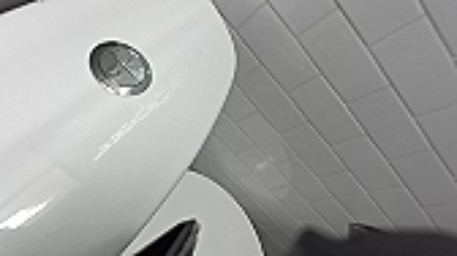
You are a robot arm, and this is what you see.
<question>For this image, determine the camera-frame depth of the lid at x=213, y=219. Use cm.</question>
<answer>68.5 centimetres from the camera.</answer>
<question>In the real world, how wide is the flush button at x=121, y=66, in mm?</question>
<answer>57 millimetres or so.</answer>
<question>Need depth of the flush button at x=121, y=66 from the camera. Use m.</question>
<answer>Around 0.238 metres.</answer>
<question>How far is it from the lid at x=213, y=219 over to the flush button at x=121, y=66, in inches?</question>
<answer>Estimated: 21.4 inches.</answer>
